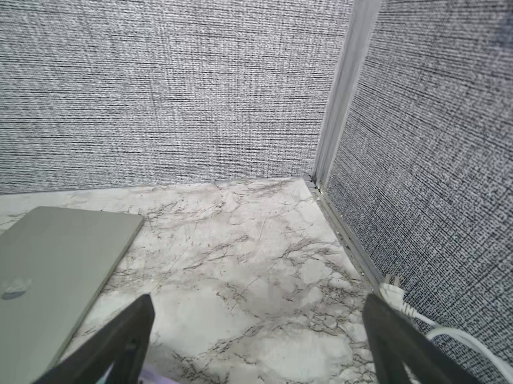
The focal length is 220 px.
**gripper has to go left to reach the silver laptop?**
Yes

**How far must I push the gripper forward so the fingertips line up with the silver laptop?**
156 mm forward.

